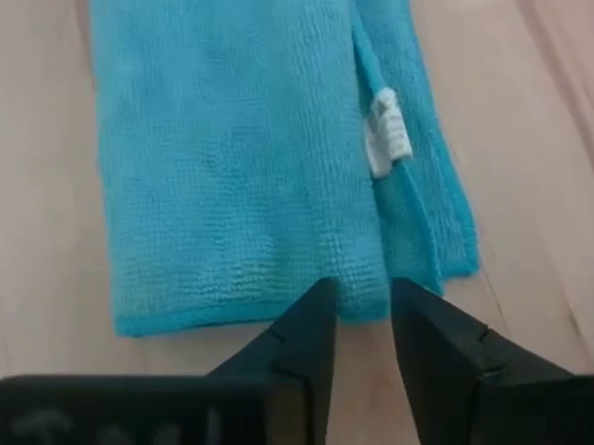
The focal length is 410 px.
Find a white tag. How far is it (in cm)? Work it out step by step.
Pixel: (384, 129)
Edge pixels: (373, 97), (392, 164)
Size in pixels = sqrt((392 - 373)^2 + (164 - 97)^2) = 70 px
Real size ≈ 2.2 cm
Distance from the camera = focal length * real size / size in pixels = 410 * 2.2 / 70 = 12.9 cm
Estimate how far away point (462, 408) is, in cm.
6.4
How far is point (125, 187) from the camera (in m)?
0.118
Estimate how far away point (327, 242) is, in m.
0.111
